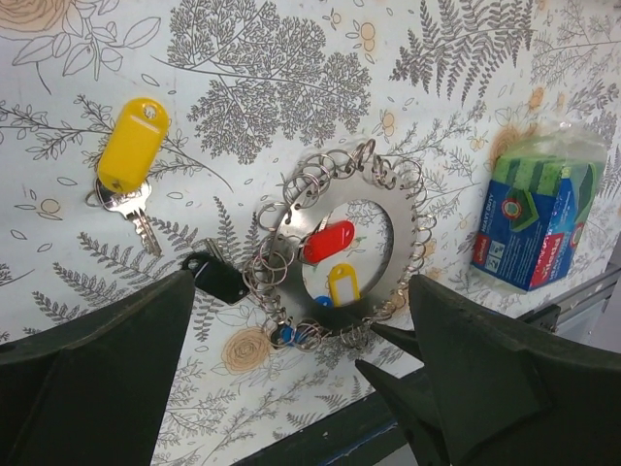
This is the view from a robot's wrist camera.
Q: Were the black key at [215, 276] dragged directly toward the gripper, would it drift left or right in this view?
A: left B: right
A: B
Q: If someone looks at a mirrored copy of this photo, which side, left or right, should they search for the black key at [215, 276]?
A: left B: right
A: B
Q: Suppose you skip the yellow tag at [343, 283] except when it is farther from the camera than the yellow key at [131, 146]. Do you skip the yellow tag at [343, 283]?
A: yes B: no
A: B
Q: For an arm entering from the right edge of the camera's view, which of the yellow tag at [343, 283] or the yellow key at [131, 146] is first in line?
A: the yellow tag B: the yellow key
A: A
Q: A scanner reads this picture one horizontal line at a time, beginning with the top line. Which of the yellow key at [131, 146] or the blue key at [288, 336] does it reach first?
A: the yellow key B: the blue key
A: A
Q: If this photo were flipped vertically, would the blue-green snack packet at [539, 218] appear on the right or left side of the gripper?
A: right B: left
A: A
